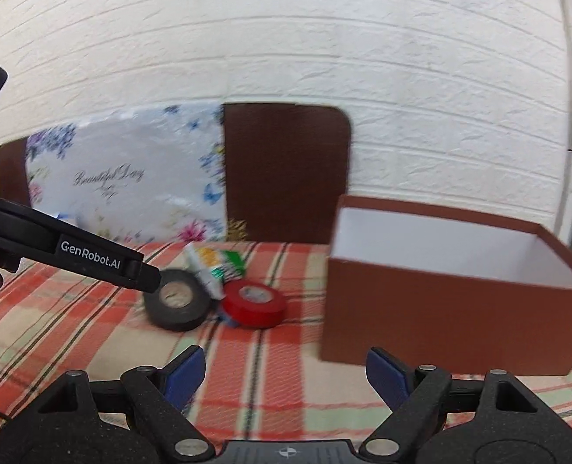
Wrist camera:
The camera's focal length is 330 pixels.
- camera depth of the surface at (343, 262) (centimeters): 23
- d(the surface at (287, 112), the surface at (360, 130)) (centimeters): 13
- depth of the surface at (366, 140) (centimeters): 53
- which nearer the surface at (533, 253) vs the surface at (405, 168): surface at (533, 253)
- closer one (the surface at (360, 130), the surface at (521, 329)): surface at (521, 329)
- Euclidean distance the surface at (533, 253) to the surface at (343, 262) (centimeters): 31
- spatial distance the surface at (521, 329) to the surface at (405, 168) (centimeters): 37
